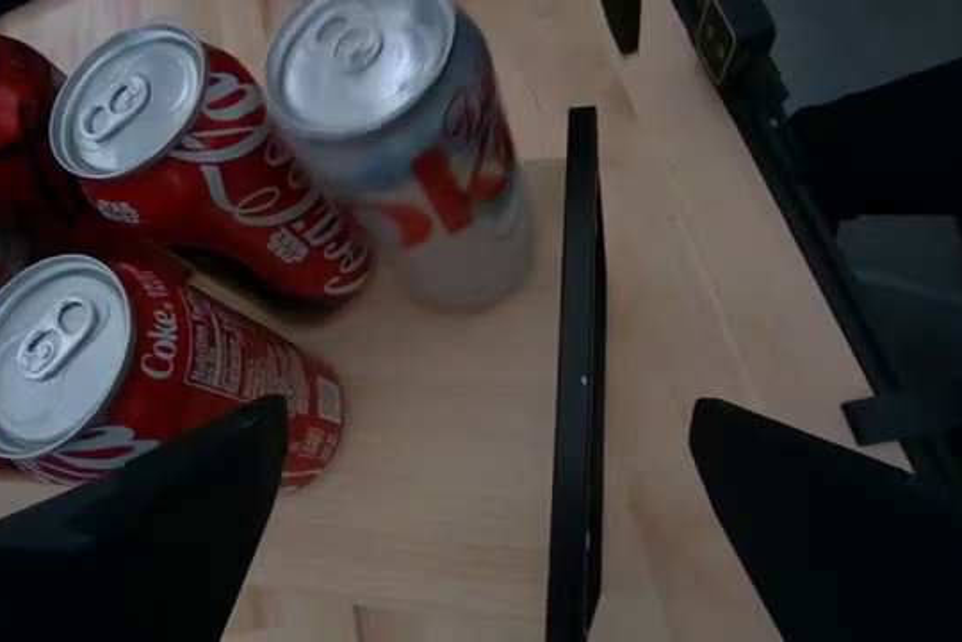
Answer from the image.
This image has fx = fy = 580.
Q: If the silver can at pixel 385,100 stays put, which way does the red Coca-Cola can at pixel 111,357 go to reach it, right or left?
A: right
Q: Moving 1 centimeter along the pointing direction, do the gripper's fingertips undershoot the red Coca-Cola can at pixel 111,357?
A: yes
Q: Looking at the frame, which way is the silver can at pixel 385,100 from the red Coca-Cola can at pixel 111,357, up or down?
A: up
